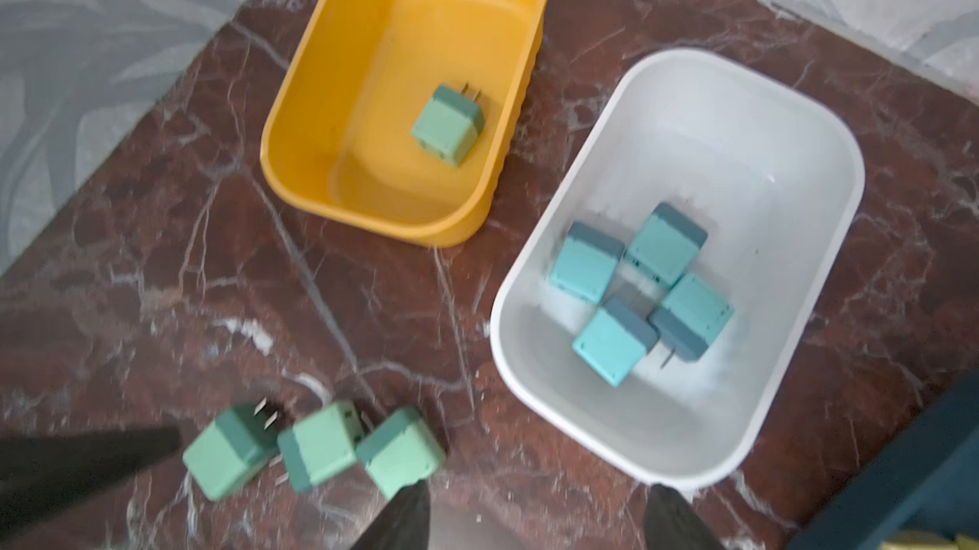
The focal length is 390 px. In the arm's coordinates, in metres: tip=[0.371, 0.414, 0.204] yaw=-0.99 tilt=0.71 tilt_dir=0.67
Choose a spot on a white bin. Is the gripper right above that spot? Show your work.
White bin: at (707, 139)
Where the gripper would land: (556, 424)
Gap right in the image ≈ 0.122 m
Gap up in the image ≈ 0.204 m
Image right, in the arm's axes = (cos(yaw), sin(yaw)) = (cos(-0.99), sin(-0.99)) = (0.549, -0.836)
Image up, in the arm's axes = (-sin(yaw), cos(yaw)) = (0.836, 0.549)
Move = gap right · image right + gap up · image up = 0.122 · (0.549, -0.836) + 0.204 · (0.836, 0.549) = (0.238, 0.010) m
New position = tip + move = (0.371, 0.414) + (0.238, 0.010) = (0.609, 0.424) m
Length of the move = √(0.238² + 0.010²) = 0.238 m
Lined up (within 0.02 m)? 0.238 ≥ 0.02, so no
